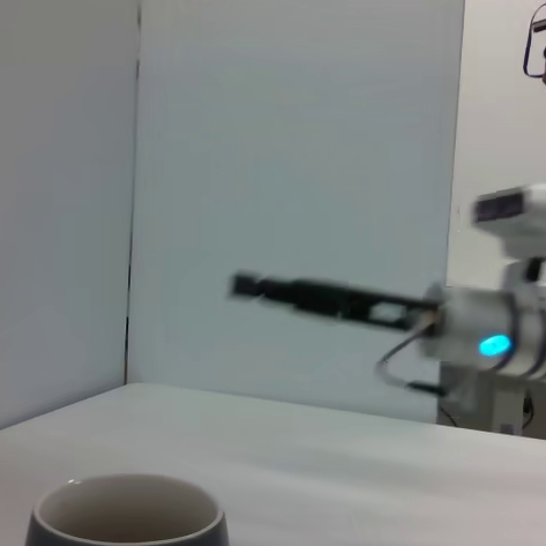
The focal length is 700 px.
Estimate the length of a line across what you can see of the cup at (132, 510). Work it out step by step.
True size ≈ 7.6 cm
Edges: (34, 510), (221, 510)
Apparent size = 221 - 34 = 187 px
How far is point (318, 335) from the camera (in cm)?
86.7
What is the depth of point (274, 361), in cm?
89.1
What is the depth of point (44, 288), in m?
0.765
